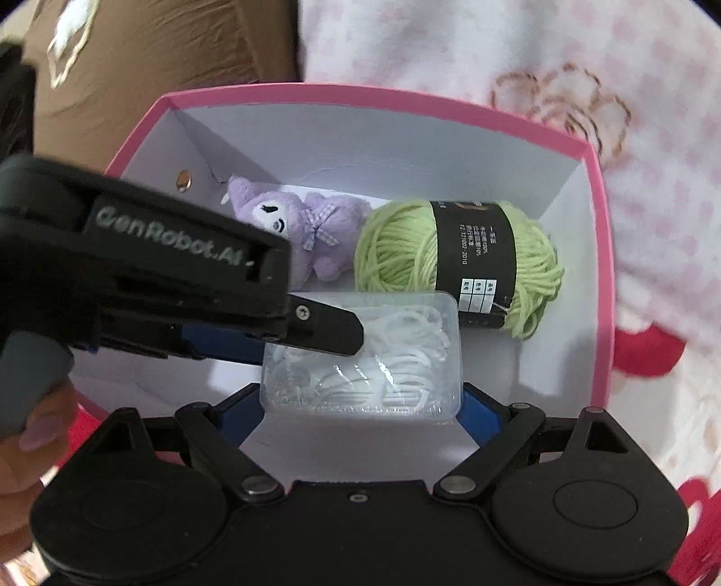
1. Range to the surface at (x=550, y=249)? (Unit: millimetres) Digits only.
165
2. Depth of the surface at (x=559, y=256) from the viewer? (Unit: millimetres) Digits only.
173
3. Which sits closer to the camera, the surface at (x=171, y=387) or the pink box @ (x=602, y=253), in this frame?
pink box @ (x=602, y=253)
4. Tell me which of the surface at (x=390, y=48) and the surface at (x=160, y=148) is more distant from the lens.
surface at (x=160, y=148)
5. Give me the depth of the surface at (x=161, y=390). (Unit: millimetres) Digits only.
224
